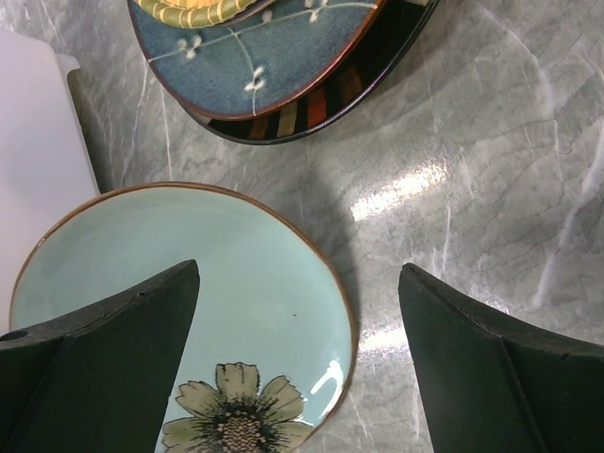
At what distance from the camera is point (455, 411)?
89mm

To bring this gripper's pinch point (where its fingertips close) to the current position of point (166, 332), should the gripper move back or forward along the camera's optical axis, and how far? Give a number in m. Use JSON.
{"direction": "back", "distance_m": 0.033}

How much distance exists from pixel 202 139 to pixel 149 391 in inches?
8.58

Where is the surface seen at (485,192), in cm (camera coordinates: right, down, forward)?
(8.1, -1.5, 17.0)

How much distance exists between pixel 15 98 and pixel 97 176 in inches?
3.98

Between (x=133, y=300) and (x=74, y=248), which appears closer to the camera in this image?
(x=133, y=300)

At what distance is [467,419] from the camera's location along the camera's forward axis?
8.2cm

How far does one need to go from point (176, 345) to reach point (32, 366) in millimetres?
66

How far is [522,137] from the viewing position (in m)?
0.158

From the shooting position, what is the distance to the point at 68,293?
215 millimetres

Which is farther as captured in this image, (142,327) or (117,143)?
(117,143)

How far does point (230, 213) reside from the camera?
0.671 feet

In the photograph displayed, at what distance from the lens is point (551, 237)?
0.156m

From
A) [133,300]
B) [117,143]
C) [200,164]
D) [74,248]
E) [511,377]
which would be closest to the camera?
[511,377]

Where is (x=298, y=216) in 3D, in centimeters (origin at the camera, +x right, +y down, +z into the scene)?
(-0.7, -0.5, 23.9)

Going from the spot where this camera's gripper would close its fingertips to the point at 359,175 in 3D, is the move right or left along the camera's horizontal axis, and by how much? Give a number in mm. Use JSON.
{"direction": "right", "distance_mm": 33}

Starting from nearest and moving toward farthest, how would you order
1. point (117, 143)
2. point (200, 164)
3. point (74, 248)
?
1. point (74, 248)
2. point (200, 164)
3. point (117, 143)

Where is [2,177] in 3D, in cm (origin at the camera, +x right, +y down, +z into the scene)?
(-25.1, -3.8, 30.0)

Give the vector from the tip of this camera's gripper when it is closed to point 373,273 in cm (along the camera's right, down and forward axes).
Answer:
(4.2, 0.9, 6.1)

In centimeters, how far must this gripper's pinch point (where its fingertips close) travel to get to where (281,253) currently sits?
6.6

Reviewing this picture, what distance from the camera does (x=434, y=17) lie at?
0.173 metres

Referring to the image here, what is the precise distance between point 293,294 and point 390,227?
7.1cm

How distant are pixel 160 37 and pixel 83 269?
151mm

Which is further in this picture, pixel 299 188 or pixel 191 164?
pixel 191 164

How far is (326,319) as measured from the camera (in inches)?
8.77

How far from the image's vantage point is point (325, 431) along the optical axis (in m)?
0.249

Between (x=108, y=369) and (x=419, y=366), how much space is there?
0.090 m
